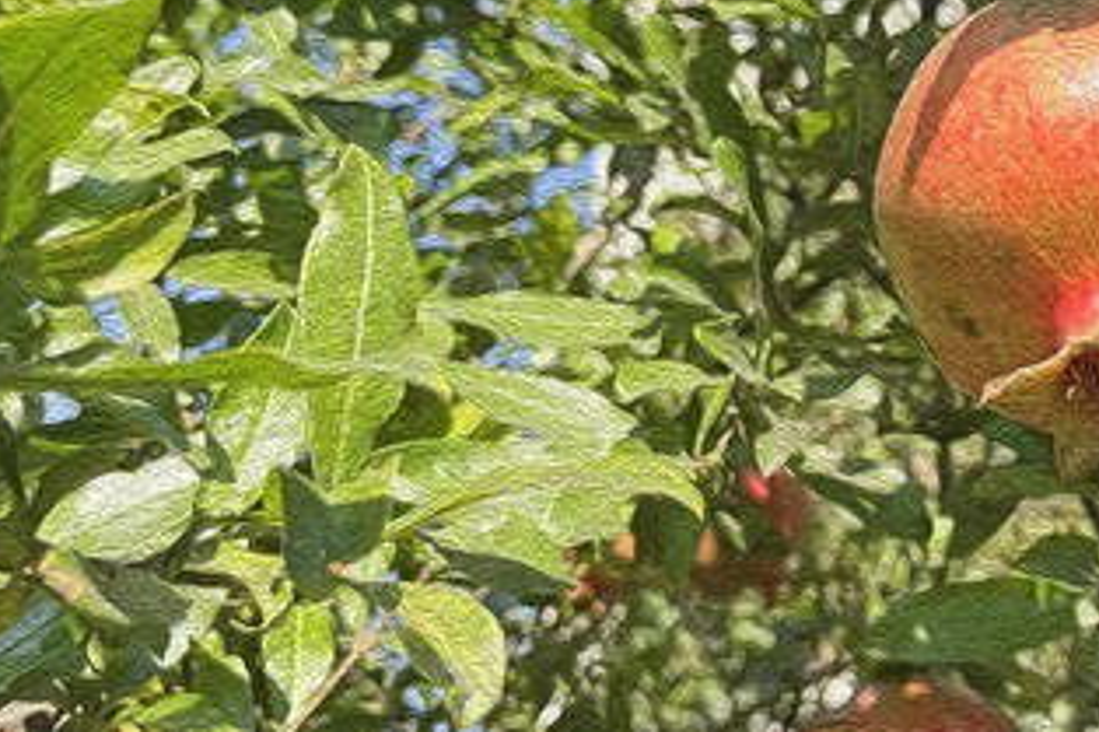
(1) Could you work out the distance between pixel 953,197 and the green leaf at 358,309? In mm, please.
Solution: approximately 118 mm
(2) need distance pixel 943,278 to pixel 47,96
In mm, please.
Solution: approximately 228 mm
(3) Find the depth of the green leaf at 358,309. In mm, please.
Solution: approximately 630 mm
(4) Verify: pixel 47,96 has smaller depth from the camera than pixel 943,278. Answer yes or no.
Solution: yes
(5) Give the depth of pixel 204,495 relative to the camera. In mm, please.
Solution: approximately 641 mm
